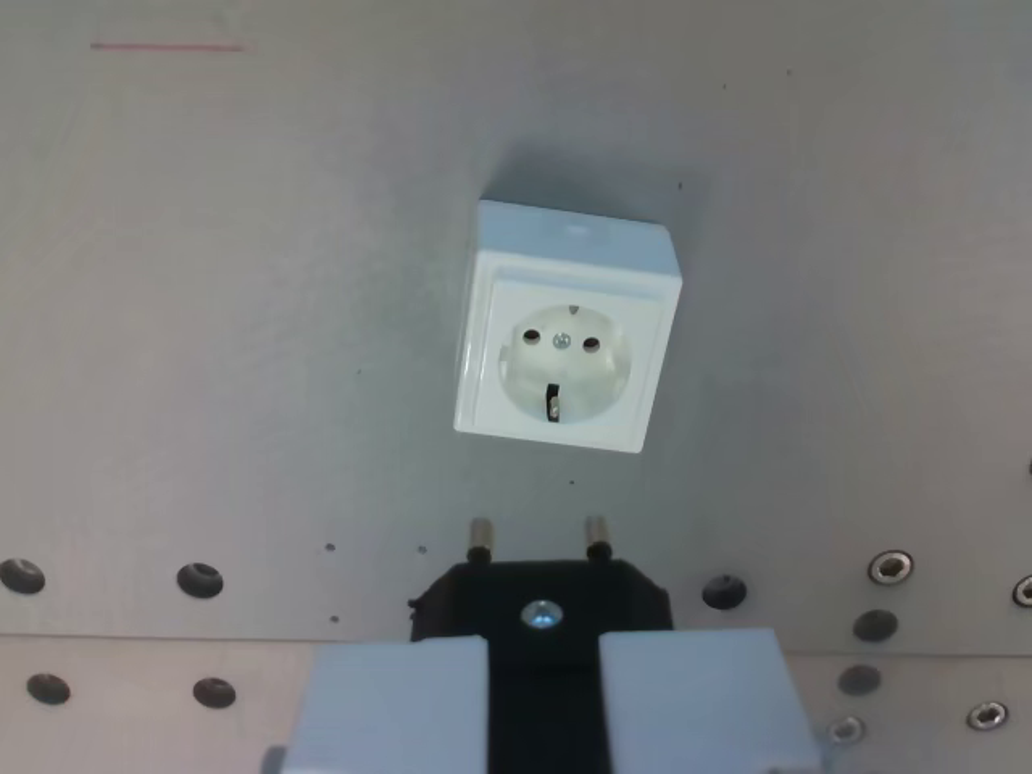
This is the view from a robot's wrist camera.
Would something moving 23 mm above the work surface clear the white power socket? No
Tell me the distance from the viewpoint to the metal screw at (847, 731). Approx. 441 mm
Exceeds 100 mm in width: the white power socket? No
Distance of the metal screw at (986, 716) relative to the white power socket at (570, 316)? Approx. 298 mm
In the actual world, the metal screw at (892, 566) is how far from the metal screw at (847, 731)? Approx. 92 mm
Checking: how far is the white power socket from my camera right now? Approx. 299 mm
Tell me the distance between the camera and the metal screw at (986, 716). Approx. 444 mm
